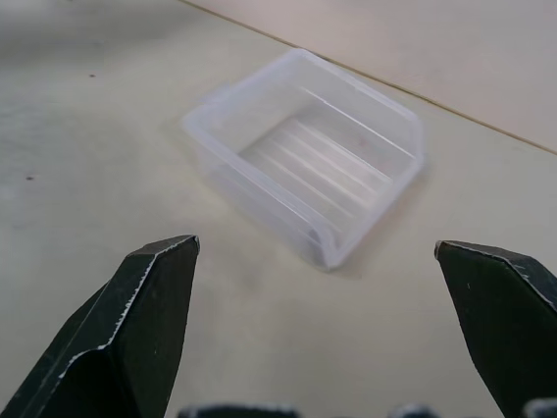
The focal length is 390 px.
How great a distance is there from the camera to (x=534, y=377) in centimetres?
6.6

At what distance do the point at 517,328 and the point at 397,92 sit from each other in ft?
0.846

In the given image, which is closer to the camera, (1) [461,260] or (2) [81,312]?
(2) [81,312]

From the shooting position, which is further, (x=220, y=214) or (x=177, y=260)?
(x=220, y=214)

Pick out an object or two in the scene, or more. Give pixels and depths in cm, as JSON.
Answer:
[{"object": "box", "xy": [308, 153], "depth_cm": 25.2}]

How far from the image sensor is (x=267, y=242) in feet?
0.680

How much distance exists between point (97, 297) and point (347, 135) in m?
0.223

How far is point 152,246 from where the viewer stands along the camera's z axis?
0.087 meters

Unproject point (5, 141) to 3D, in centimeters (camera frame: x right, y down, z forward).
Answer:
(-15.9, -3.9, 22.7)

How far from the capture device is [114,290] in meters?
0.067

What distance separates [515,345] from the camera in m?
0.070

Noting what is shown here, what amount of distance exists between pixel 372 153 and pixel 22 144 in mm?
214

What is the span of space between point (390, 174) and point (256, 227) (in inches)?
3.82

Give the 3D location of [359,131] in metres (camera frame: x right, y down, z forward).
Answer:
(0.056, -0.053, 0.266)

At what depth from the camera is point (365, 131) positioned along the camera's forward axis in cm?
26.7

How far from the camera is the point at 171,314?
0.079 m

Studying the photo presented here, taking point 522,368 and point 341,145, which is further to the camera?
point 341,145

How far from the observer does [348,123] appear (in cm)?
27.0
